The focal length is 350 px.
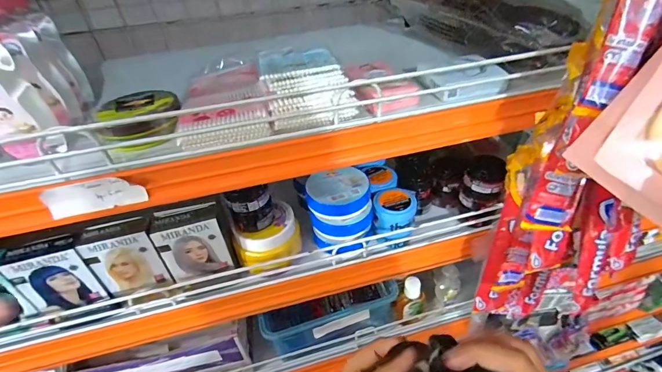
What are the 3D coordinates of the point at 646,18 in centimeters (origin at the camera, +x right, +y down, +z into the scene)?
(22.8, -12.1, 25.0)

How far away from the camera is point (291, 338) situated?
52.5 centimetres

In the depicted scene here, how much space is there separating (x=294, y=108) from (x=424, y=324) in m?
0.432

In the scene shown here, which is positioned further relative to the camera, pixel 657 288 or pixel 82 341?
pixel 657 288

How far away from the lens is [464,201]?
0.465 m

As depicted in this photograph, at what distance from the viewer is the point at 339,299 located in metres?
0.526

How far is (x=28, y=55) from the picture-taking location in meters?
0.304

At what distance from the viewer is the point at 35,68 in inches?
12.18

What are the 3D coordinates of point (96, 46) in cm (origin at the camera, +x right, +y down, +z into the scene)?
(-37.1, -22.1, 54.7)

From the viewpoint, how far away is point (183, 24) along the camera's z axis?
1.926ft

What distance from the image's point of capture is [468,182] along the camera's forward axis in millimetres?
446

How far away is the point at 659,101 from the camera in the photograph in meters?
0.239

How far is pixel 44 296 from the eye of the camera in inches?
14.33

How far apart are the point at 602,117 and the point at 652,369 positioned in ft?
4.316

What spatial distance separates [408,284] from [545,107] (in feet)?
1.018

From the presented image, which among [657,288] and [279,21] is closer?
[279,21]

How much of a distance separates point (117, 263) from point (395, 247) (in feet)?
1.063

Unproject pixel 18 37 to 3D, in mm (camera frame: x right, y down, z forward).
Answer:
(-269, -128, 298)

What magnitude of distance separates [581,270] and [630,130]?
0.191m

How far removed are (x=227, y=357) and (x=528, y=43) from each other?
54.9 centimetres

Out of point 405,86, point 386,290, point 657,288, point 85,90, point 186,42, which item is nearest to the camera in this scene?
point 405,86

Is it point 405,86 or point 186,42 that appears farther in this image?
point 186,42

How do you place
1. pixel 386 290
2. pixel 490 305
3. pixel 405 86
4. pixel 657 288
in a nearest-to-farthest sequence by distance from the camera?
pixel 405 86 < pixel 490 305 < pixel 386 290 < pixel 657 288
